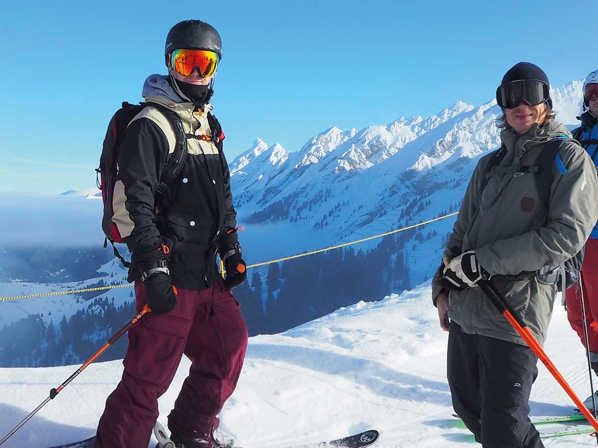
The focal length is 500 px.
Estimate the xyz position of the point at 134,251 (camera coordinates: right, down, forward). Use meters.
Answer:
(-0.86, 0.14, 2.60)

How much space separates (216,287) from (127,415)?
88cm

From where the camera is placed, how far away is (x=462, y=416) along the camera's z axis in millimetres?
2981

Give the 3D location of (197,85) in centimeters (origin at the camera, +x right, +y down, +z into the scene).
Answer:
(-60, -82, 296)

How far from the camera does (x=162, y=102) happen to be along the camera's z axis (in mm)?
2860

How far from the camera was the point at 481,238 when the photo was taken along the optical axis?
284 centimetres

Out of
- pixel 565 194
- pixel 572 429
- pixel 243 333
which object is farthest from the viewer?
pixel 572 429

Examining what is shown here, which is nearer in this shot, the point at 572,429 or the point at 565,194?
the point at 565,194

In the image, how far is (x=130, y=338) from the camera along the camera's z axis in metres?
2.78

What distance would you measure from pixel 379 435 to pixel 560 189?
223 centimetres

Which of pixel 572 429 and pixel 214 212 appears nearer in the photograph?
pixel 214 212

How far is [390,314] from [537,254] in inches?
171

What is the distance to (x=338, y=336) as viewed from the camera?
18.7 ft

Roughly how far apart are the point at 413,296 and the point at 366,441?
4604mm

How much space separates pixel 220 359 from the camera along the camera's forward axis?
318cm

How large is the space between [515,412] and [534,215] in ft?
3.28

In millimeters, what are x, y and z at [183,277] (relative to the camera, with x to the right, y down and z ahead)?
(-667, 309, 2871)

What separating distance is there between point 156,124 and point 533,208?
6.70ft

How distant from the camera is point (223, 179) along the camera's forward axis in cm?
315

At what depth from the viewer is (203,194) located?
292cm

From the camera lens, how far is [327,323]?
6455 millimetres

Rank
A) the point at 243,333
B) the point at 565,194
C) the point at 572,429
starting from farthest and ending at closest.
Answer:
the point at 572,429, the point at 243,333, the point at 565,194
